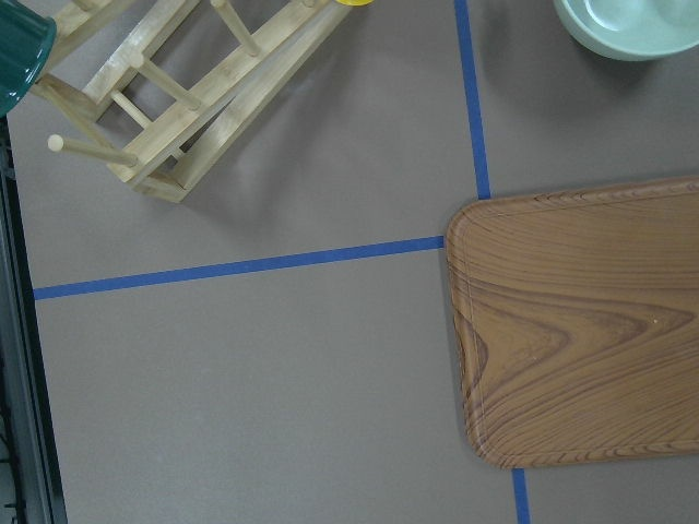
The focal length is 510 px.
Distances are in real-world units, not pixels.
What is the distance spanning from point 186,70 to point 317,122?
0.120m

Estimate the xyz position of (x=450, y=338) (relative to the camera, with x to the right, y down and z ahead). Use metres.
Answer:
(0.082, 0.060, 0.414)

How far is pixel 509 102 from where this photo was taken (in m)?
0.407

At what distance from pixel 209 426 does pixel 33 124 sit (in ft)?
0.991

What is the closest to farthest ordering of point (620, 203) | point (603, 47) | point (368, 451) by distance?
point (603, 47) → point (620, 203) → point (368, 451)

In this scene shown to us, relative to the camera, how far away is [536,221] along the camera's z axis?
394mm

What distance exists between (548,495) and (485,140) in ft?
0.957

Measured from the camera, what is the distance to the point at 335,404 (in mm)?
423

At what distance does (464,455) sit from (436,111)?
0.281 m

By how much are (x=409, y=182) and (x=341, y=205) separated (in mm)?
58

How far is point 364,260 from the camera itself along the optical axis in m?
0.419

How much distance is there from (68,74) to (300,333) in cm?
30.0

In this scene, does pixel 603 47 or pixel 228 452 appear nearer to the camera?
pixel 603 47

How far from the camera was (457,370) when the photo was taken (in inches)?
16.27

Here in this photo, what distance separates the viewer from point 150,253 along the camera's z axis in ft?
1.421

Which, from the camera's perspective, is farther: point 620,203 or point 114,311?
point 114,311

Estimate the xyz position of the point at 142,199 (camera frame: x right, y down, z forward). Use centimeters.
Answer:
(-17.7, -5.6, 43.3)

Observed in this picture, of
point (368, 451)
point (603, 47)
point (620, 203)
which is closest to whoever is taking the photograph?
point (603, 47)

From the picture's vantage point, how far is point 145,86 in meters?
0.430

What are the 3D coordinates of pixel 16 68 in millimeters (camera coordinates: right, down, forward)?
(-199, -118, 301)

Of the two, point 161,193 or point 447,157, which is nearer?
point 161,193

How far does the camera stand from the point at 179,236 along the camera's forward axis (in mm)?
431

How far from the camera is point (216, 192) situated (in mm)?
427
